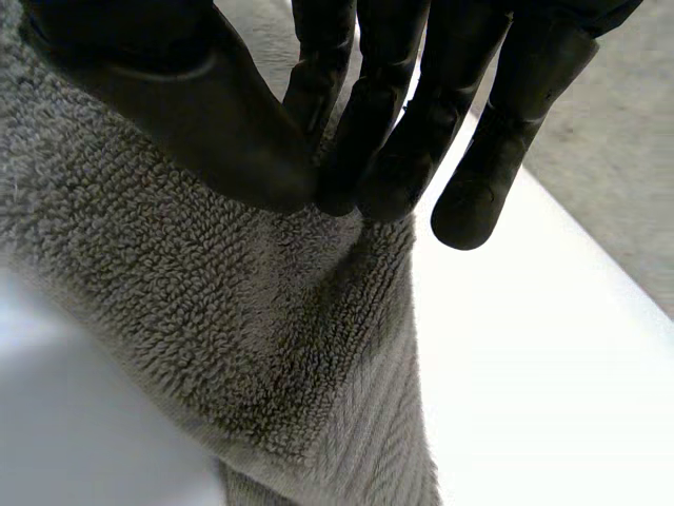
[request] How much distance separates the camera from the point at x=669, y=237, in cm?
[reply] 55.1
[request] Find the difference in distance from the camera, the point at x=576, y=215 versus the point at x=467, y=421. (in cm)
[reply] 40.5
[request] How much distance separates the camera from the point at x=620, y=154, in cm?
[reply] 56.3
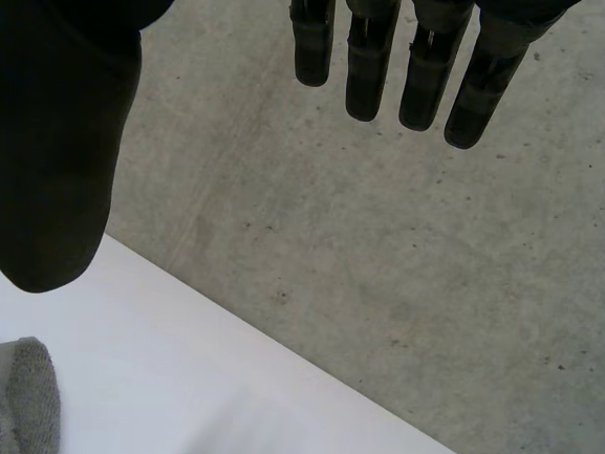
[request] How much distance separates the camera from the point at x=445, y=281, in cm?
[reply] 65.8
[request] How much distance separates the camera from the point at x=31, y=424, in cm?
[reply] 32.5
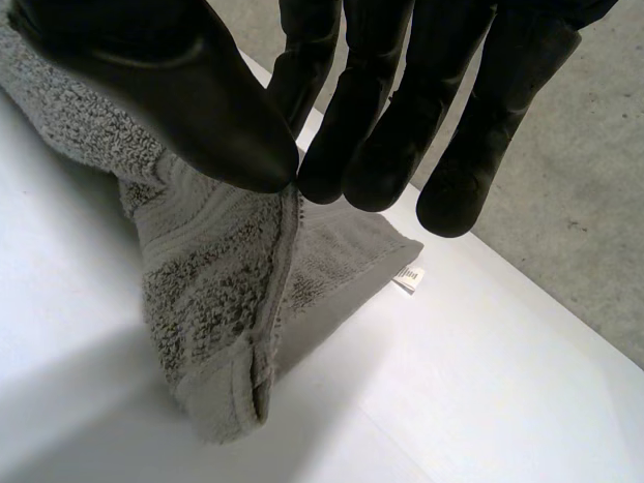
[request] How much distance separates the camera from the point at x=329, y=232, in cm?
[reply] 33.8
[request] How much distance separates the camera from the point at x=327, y=369, in cm?
[reply] 21.5
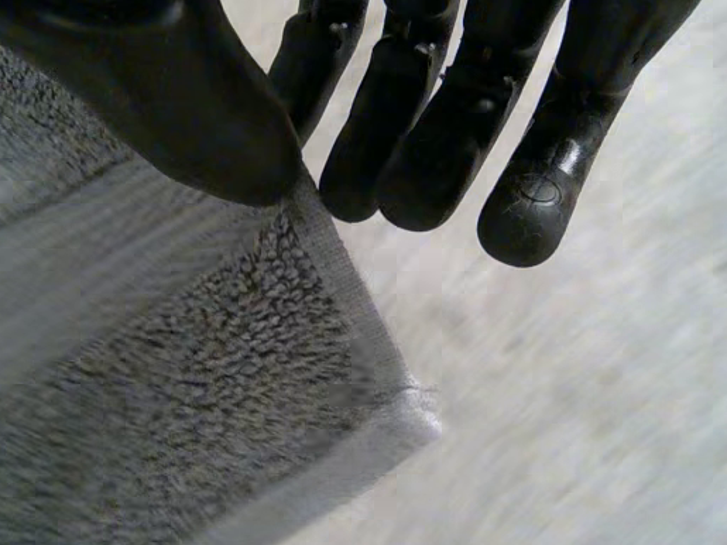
[request] How much distance separates the camera from the point at x=569, y=517, in cm?
[reply] 54.7
[request] How much distance separates the camera from the point at x=647, y=451, in cm?
[reply] 56.5
